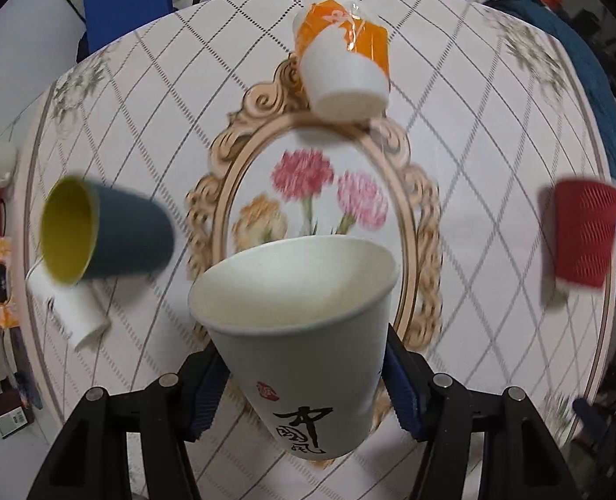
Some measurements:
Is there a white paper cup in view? yes
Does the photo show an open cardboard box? no
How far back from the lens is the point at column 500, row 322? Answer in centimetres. 23.3 cm
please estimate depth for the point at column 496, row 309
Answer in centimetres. 23.4 cm
